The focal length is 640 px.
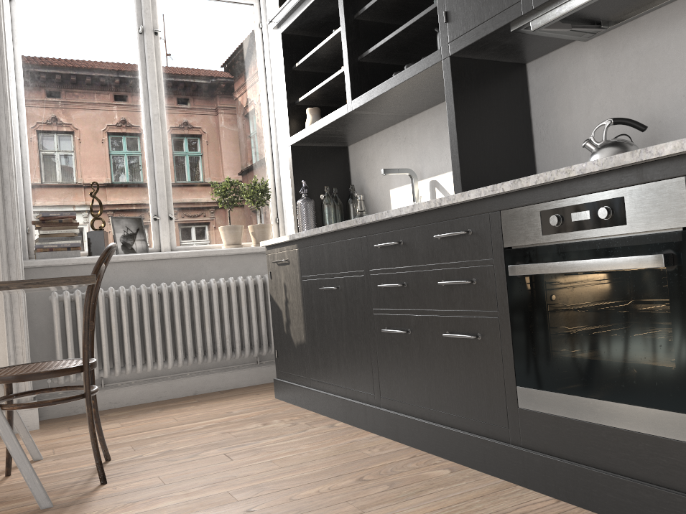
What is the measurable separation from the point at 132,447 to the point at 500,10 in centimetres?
240

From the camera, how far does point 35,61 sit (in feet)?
13.5

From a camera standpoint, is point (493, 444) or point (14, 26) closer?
point (493, 444)

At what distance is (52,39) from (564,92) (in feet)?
10.9

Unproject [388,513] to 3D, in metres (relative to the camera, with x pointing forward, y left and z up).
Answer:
(1.86, -0.13, -0.75)

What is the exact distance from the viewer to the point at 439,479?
2.12 m

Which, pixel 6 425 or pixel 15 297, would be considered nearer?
pixel 6 425

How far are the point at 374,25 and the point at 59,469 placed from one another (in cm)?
257

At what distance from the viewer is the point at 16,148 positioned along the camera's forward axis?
3.98 metres

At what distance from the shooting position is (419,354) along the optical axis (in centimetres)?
247

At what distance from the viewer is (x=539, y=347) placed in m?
1.91

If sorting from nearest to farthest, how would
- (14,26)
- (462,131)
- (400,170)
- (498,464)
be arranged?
(498,464) → (462,131) → (400,170) → (14,26)

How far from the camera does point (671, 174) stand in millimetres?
1499

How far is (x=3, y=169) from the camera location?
3.52 metres

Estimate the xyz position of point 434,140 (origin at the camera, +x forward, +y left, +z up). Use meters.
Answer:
(3.31, -0.47, 0.61)

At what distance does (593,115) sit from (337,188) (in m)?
1.91

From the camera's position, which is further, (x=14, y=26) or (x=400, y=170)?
(x=14, y=26)

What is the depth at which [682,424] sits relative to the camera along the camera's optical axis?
1516 mm

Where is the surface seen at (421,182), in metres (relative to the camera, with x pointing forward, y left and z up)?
(3.43, -0.42, 0.40)

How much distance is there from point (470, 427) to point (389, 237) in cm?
82

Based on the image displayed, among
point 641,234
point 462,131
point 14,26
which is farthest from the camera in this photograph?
point 14,26

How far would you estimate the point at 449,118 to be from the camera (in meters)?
2.54

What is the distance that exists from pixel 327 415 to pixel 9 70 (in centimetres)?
292
